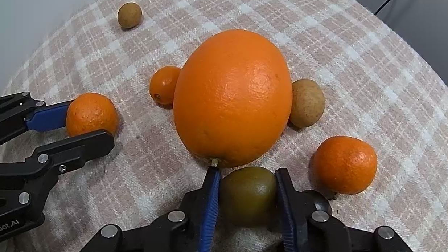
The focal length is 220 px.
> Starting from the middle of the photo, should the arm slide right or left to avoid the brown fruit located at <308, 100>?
left
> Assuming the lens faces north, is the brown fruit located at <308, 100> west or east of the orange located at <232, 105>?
east
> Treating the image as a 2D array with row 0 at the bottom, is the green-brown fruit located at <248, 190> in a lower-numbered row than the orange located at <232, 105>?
yes
